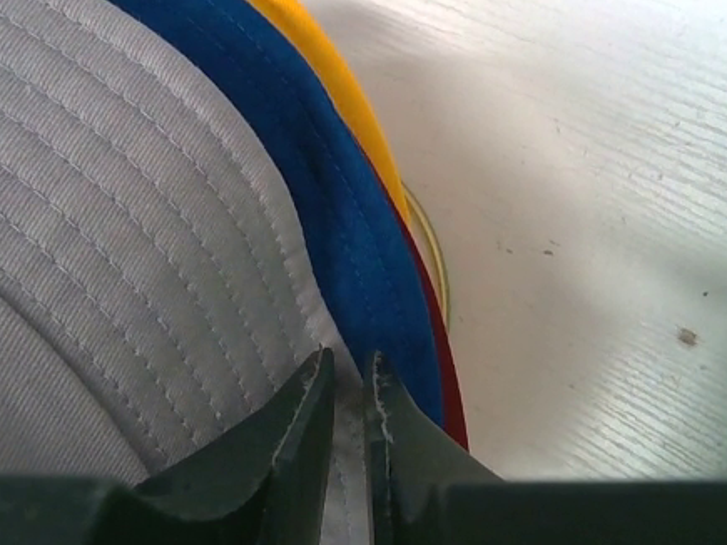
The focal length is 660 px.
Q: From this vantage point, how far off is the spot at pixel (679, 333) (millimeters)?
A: Close to 220 mm.
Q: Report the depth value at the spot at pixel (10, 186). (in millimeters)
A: 125 mm.
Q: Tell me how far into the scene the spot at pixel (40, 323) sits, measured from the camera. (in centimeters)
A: It's about 12.1 cm away.
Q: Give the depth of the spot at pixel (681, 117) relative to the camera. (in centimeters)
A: Close to 21.3 cm.
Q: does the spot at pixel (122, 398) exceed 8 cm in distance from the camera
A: yep
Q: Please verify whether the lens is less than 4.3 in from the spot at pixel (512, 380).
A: nope
